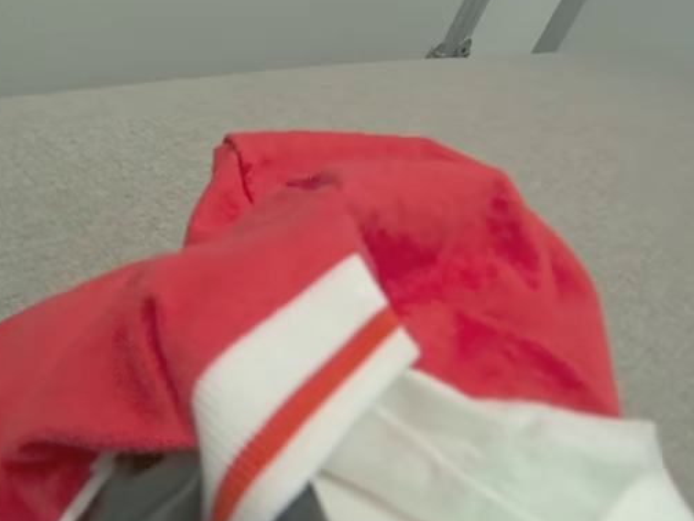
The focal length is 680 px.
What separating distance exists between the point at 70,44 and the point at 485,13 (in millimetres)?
639

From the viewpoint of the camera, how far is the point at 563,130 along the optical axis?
472mm

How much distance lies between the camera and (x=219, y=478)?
0.07m

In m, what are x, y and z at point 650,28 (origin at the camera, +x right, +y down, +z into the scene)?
(0.361, -0.278, 0.928)

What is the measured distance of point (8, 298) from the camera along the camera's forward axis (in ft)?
0.63

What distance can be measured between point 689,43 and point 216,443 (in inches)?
37.88

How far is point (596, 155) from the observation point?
0.46 metres

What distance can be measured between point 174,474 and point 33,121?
0.26 metres

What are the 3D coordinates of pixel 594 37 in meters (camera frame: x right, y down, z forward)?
(0.309, -0.282, 0.970)

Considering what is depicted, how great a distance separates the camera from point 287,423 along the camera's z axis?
0.08 m

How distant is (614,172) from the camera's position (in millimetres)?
443

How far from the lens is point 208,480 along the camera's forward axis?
7.4 centimetres

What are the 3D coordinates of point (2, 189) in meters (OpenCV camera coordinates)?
(-0.130, -0.028, 0.242)

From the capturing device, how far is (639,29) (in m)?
0.94

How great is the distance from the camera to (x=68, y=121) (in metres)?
0.30
